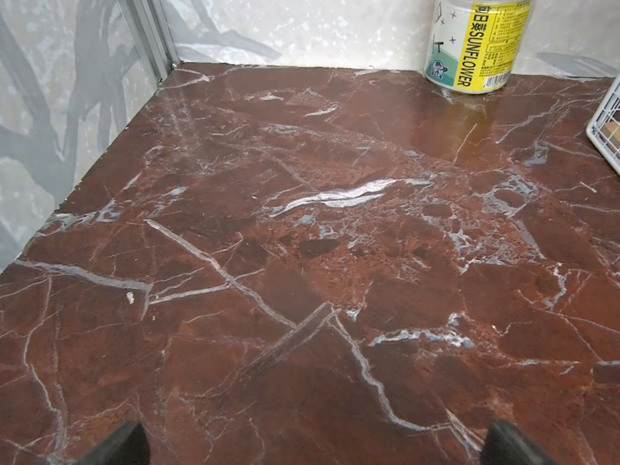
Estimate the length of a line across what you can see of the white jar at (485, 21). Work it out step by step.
Physical size ≈ 7.8 cm
Opposite edges: (435, 6), (522, 33)
Size in pixels = √((522 − 435)² + (33 − 6)²) = 91 px
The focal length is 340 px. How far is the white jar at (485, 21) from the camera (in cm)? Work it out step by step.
Distance = focal length × physical size ÷ size in pixels = 340 × 7.8 ÷ 91 = 29.1 cm
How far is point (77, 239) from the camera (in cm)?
24.4
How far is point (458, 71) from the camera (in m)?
0.319
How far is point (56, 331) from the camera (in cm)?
20.1
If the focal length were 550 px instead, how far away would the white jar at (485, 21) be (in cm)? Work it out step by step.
Distance = focal length × physical size ÷ size in pixels = 550 × 7.8 ÷ 91 = 47.1 cm
